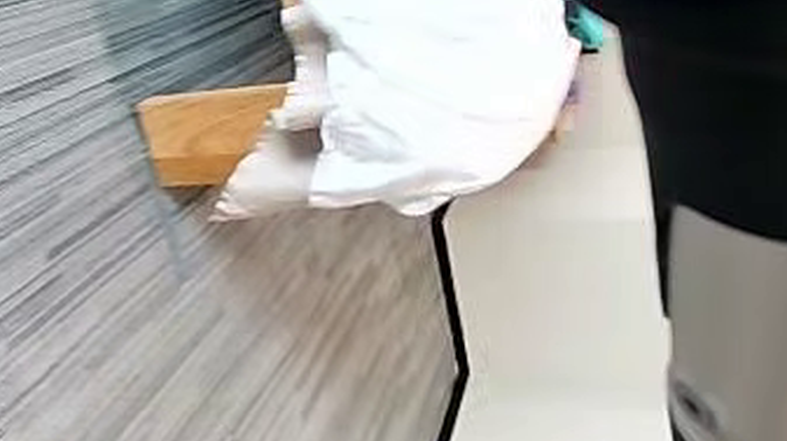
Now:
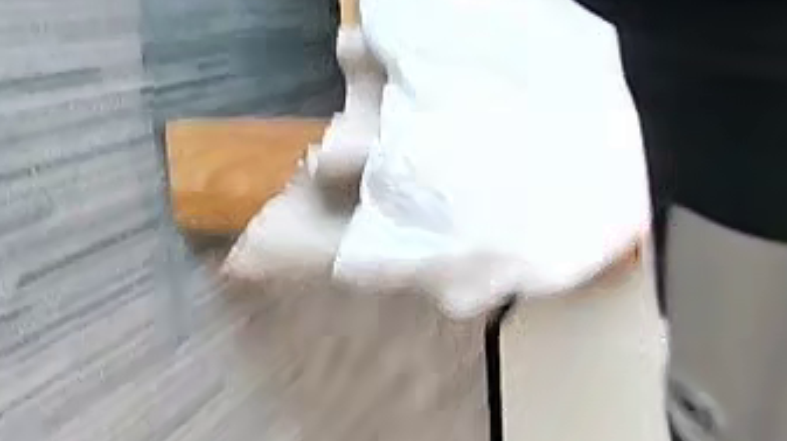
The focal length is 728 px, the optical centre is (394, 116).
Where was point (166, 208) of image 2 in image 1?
[152, 175]
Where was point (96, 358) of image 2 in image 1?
[120, 307]
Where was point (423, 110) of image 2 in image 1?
[369, 68]
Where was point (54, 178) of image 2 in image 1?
[58, 167]
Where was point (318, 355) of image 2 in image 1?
[296, 273]
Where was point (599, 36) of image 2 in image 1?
out of view
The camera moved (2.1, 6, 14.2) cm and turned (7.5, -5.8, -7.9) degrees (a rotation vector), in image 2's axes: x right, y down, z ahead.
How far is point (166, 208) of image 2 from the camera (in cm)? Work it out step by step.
Same point in image 1: (152, 175)
Lens distortion: small
Without the rotation = (152, 175) rotated by (-7.5, 5.8, 7.9) degrees = (216, 240)
Shift in x = 216 - 166 = 50 px
Pixels from centre = 216 - 394 = -178 px
Depth = (focal length * move right - pixels from centre * move ahead) / shift = (728 * 2.1 - (-178) * 14.2) / 50 = (1528.8 - (-2527.6)) / 50 = 4056.4 / 50 = 81.1 cm
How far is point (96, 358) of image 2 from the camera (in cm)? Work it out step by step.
Same point in image 1: (120, 307)
Lens distortion: small
Without the rotation = (120, 307) rotated by (-7.5, 5.8, 7.9) degrees = (162, 369)
Shift in x = 162 - 96 = 66 px
Pixels from centre = 162 - 394 = -232 px
Depth = (focal length * move right - pixels from centre * move ahead) / shift = (728 * 2.1 - (-232) * 14.2) / 66 = (1528.8 - (-3294.4)) / 66 = 4823.2 / 66 = 73.1 cm
